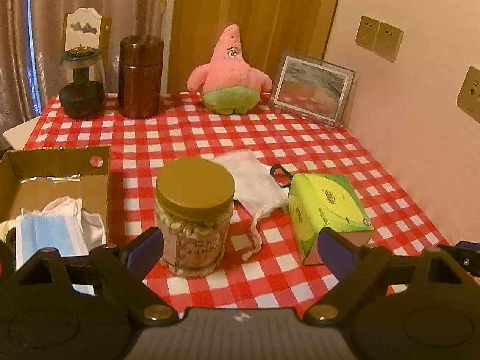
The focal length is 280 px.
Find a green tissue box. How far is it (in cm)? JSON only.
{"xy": [321, 200], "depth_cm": 39.5}
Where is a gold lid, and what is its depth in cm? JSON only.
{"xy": [194, 188], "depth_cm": 30.9}
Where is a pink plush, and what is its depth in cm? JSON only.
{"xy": [228, 70], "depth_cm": 67.7}
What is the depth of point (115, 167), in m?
0.507
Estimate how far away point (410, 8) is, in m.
0.508
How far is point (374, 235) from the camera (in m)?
0.461
